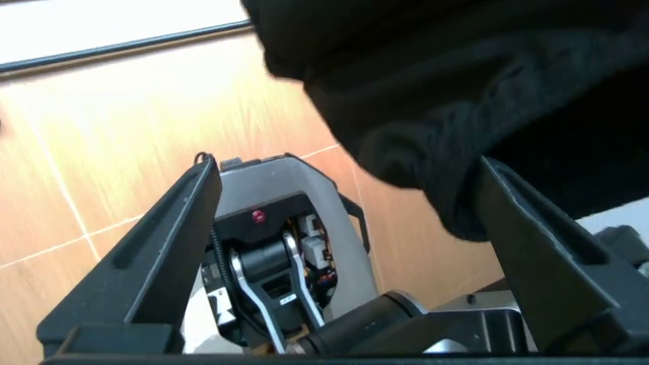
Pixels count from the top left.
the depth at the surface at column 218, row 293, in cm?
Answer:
About 79.4 centimeters.
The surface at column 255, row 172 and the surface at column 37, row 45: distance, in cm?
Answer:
About 59.9 centimeters, straight-line.
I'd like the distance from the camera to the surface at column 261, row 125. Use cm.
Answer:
The surface at column 261, row 125 sits about 103.7 centimeters away.
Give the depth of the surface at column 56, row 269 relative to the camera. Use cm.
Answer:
Looks like 83.8 centimeters.
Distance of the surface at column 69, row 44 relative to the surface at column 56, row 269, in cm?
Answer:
Around 56.7 centimeters.
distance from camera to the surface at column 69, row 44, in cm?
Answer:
That's 80.4 centimeters.
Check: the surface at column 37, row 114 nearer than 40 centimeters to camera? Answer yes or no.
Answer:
No
